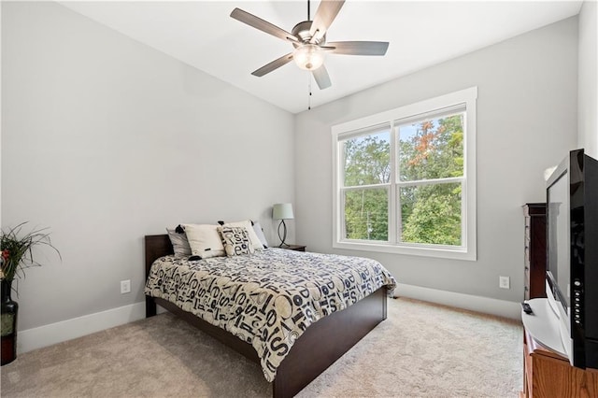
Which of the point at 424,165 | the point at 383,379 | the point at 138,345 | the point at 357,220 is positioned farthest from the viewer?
the point at 357,220

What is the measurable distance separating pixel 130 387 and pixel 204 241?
1.34 metres

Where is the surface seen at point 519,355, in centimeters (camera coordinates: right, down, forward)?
(162, 114, 198)

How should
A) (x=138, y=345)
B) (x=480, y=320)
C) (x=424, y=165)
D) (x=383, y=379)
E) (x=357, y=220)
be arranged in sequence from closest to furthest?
(x=383, y=379)
(x=138, y=345)
(x=480, y=320)
(x=424, y=165)
(x=357, y=220)

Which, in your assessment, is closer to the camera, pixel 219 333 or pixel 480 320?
pixel 219 333

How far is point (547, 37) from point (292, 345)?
3481 mm

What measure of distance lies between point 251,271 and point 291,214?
6.53 ft

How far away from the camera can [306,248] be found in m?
4.48

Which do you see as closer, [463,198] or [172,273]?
[172,273]

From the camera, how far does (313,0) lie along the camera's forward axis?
220cm

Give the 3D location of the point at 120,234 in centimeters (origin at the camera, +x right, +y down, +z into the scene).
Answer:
(-174, 34, 263)

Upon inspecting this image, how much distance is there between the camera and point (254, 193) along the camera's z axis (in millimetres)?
3980

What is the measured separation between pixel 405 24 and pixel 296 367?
295 centimetres

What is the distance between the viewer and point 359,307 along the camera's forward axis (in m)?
2.22

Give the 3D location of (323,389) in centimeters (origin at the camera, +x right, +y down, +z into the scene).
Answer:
(15, 116, 165)

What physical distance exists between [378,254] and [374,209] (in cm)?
62

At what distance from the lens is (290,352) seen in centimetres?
157

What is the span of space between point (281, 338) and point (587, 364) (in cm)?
119

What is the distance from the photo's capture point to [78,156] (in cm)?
240

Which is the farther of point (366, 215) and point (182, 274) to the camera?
point (366, 215)

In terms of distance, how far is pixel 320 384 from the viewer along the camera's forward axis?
170cm

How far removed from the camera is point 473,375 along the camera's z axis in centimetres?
177

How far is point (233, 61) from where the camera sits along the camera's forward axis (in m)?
3.14
